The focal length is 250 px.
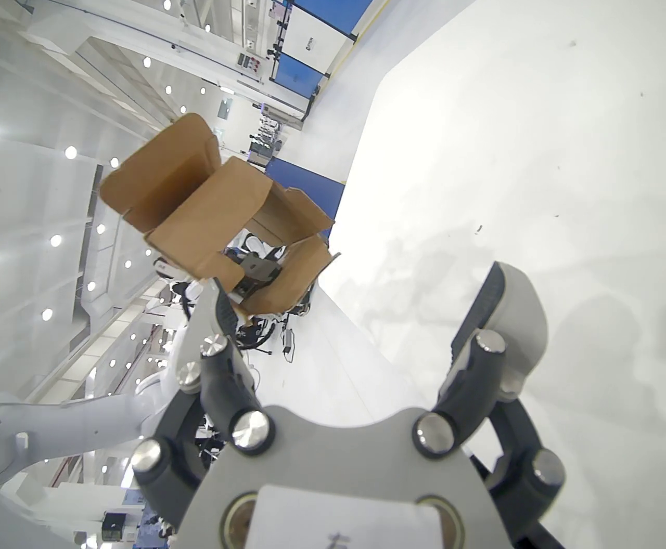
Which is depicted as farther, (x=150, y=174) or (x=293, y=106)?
(x=293, y=106)

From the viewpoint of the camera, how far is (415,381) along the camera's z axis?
0.306 meters

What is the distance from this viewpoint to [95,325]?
16.774 ft

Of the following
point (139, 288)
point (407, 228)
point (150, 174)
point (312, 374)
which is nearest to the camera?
point (150, 174)

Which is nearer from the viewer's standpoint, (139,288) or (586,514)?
(586,514)

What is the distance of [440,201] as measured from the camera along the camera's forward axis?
348mm

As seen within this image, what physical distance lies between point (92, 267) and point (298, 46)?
5.941m

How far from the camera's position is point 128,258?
18.393ft

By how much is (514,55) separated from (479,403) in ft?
1.375

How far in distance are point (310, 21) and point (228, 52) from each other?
5.564 feet

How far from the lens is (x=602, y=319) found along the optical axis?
17.1 centimetres

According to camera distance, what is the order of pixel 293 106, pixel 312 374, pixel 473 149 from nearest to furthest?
pixel 473 149
pixel 312 374
pixel 293 106

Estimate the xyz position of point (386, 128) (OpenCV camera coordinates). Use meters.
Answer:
(0.105, -0.317, 0.570)

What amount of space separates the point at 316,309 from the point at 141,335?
17.382 feet

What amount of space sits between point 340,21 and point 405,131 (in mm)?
4695

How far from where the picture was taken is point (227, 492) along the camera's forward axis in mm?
47

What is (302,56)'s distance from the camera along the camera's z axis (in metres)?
4.434

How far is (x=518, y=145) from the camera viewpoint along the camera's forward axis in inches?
10.41

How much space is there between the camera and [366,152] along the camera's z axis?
2.106ft

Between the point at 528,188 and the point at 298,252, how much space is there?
0.231 meters

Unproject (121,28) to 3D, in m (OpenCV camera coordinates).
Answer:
(-3.610, -3.896, 3.557)

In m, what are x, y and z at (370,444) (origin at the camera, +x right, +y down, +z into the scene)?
(0.007, 0.040, 0.055)

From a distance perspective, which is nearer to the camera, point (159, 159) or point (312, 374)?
point (159, 159)
